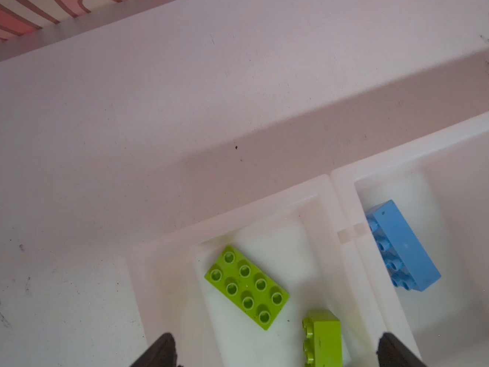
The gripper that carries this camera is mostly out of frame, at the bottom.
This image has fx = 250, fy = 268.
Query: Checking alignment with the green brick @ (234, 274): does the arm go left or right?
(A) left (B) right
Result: A
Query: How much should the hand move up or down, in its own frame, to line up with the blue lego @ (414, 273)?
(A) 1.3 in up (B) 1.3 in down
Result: B
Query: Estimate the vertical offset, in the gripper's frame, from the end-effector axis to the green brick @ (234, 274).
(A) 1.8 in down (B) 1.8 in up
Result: A
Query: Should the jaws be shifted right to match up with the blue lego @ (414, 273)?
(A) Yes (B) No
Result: A
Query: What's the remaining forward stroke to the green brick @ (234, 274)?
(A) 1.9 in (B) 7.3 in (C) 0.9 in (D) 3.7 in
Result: D
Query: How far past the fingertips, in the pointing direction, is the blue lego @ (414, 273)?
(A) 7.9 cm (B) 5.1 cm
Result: A
